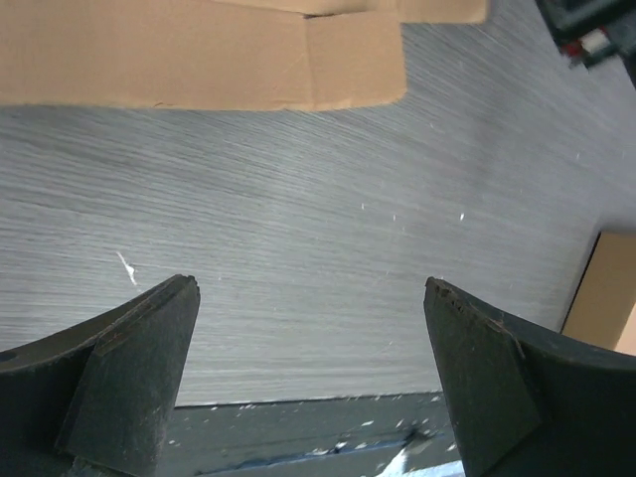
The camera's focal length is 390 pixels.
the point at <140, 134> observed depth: 21.5 centimeters
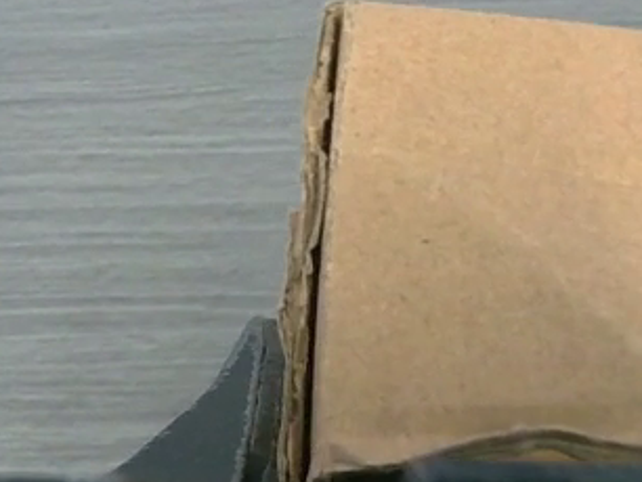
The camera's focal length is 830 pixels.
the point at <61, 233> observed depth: 30.3 centimeters
